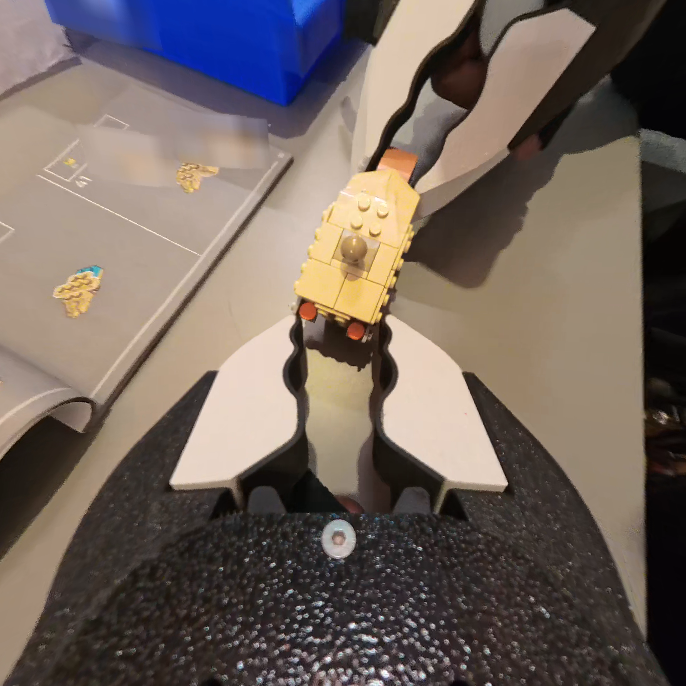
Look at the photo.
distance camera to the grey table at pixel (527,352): 16.4 centimetres
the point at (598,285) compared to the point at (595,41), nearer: the point at (595,41)
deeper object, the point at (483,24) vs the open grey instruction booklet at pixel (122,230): the point at (483,24)
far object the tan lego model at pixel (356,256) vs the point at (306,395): the point at (306,395)
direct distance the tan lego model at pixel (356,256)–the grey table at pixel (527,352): 11.9 centimetres
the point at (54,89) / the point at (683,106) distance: 45.0 centimetres
